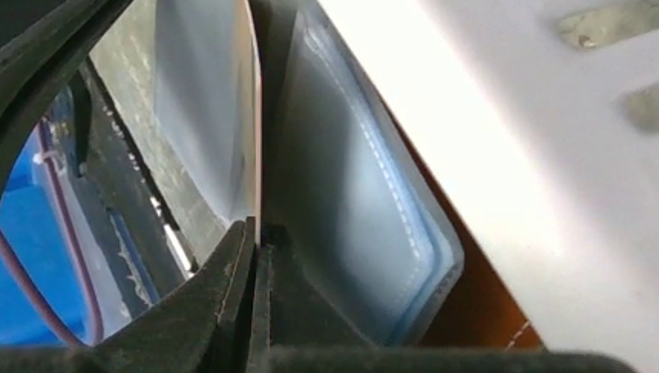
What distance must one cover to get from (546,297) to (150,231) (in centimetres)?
28.1

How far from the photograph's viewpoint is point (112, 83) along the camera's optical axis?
307 mm

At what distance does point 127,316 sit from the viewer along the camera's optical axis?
39.1 centimetres

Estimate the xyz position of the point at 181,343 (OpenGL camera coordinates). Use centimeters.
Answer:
(-1.8, -1.9, -8.0)

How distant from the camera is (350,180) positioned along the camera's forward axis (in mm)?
134

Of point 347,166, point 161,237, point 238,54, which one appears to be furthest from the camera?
point 161,237

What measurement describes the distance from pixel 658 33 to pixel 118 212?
1.074 ft

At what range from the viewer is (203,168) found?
0.201 metres

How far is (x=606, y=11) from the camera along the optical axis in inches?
2.57

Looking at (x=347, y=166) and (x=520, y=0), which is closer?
(x=520, y=0)

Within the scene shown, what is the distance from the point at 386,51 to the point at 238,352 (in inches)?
1.60

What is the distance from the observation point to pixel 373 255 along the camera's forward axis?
132mm

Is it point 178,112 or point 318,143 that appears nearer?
point 318,143

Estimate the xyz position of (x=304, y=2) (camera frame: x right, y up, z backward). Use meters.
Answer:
(-0.005, 0.038, -0.135)

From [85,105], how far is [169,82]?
17.4 centimetres

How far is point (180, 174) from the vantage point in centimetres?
25.7

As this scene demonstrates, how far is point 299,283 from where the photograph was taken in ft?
0.344

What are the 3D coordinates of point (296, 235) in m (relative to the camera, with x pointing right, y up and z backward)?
(-0.008, -0.011, -0.156)

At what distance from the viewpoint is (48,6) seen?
165 mm

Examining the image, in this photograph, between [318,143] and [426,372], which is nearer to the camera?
[426,372]

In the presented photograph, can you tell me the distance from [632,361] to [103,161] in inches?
13.41

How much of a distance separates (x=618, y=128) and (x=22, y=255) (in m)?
0.570

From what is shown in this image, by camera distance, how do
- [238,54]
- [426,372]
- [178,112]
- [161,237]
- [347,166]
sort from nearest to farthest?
[426,372] → [347,166] → [238,54] → [178,112] → [161,237]
